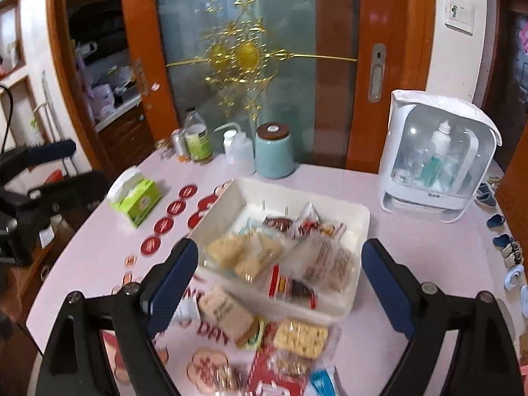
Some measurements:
If you stood beside the camera facing the same way as the lens, which side is the white tray near 357,219 on, left or right? -> right
If detections are sorted by top-left-origin y in ascending order, which comes first, the teal jar or the yellow cracker pack? -> the teal jar
